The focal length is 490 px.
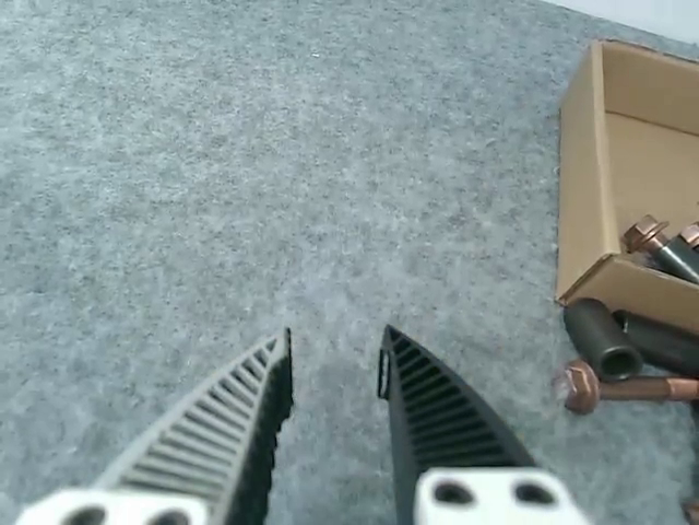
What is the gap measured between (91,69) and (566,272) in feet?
0.838

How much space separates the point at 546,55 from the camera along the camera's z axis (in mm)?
304

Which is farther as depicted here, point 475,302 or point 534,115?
point 534,115

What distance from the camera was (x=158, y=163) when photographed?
0.757 ft

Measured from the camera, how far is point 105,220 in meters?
0.212

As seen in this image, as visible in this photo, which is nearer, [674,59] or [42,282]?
[42,282]

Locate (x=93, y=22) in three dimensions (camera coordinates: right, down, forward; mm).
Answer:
(-141, -135, 274)

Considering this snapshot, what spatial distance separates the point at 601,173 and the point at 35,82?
276 millimetres

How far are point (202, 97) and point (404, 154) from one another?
108 mm

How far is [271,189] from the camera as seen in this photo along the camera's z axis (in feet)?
0.753

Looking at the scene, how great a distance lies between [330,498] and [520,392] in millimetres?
83

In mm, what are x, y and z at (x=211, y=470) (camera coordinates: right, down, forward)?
(-22, 34, 81)

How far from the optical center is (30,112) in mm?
238

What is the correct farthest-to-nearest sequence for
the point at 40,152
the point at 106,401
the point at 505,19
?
1. the point at 505,19
2. the point at 40,152
3. the point at 106,401

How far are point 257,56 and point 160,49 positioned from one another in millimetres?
52

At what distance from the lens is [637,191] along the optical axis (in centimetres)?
27.5

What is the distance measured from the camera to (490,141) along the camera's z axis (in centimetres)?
26.5

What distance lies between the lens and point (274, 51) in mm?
280

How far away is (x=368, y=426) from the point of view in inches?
7.17

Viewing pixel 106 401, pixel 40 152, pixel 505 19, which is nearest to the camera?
pixel 106 401

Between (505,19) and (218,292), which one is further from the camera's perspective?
(505,19)

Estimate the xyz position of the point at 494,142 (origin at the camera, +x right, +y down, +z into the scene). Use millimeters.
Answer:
(79, -66, 265)

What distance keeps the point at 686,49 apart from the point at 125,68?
1.295ft
